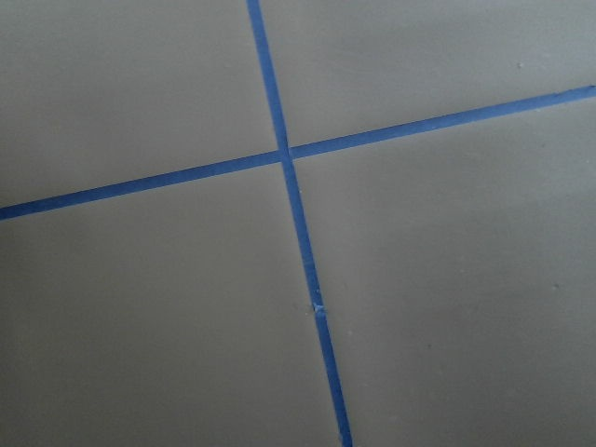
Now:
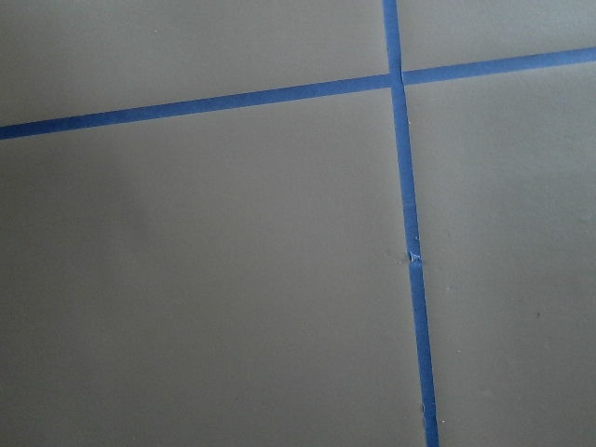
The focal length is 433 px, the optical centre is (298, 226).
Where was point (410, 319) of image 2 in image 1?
[320, 363]
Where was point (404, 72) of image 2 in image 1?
[291, 147]
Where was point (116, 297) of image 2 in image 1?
[50, 373]
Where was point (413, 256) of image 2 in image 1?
[317, 307]
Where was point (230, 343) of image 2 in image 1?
[161, 403]
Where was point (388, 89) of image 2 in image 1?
[279, 164]
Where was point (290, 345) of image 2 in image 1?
[216, 398]
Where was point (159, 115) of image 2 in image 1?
[72, 204]
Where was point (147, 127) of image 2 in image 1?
[61, 215]
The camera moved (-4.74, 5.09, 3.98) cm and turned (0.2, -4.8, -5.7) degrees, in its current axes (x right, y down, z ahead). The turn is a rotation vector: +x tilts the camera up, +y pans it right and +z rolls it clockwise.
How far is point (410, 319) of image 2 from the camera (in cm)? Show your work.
In image 1: (320, 363)
Lens distortion: small
Without the rotation = (320, 363) rotated by (-0.2, 4.8, 5.7) degrees = (343, 369)
Shift in x = 343 - 410 = -67 px
Pixels from centre = 343 - 298 = 45 px
Depth = (focal length * move right - pixels from centre * move ahead) / shift = (433 * (-4.74) - 45 * 3.98) / (-67) = (-2052.42 - 179.1) / (-67) = -2231.52 / (-67) = 33.3 cm
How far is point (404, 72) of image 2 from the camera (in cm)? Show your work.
In image 1: (291, 147)
Lens distortion: small
Without the rotation = (291, 147) rotated by (-0.2, 4.8, 5.7) degrees = (335, 150)
Shift in y = 150 - 72 = 78 px
Pixels from centre = 150 - 226 = -76 px
Depth = (focal length * move down - pixels from centre * move ahead) / shift = (433 * 5.09 - (-76) * 3.98) / 78 = (2203.97 - (-302.48)) / 78 = 2506.45 / 78 = 32.1 cm
